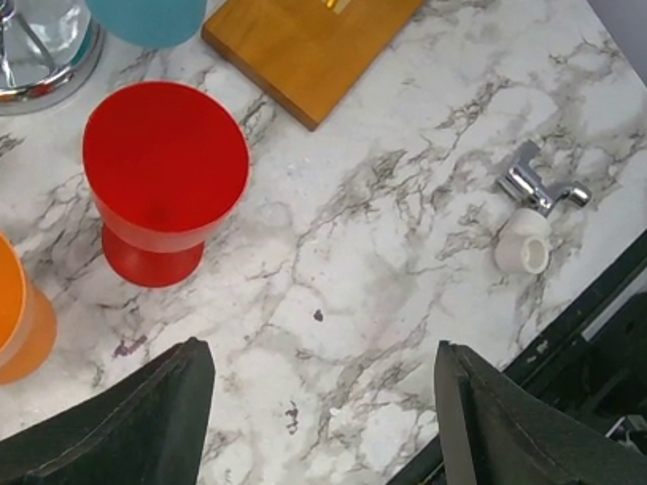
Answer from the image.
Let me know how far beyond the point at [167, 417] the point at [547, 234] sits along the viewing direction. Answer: 43.1cm
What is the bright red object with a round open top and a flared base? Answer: It is a red plastic cup with a footed base.
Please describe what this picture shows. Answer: The picture shows a marble-patterned surface viewed from above between two dark gripper fingers, with red, orange and blue plastic vessels, a wooden board, and a small chrome and white fitting resting on it.
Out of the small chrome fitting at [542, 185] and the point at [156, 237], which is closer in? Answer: the point at [156, 237]
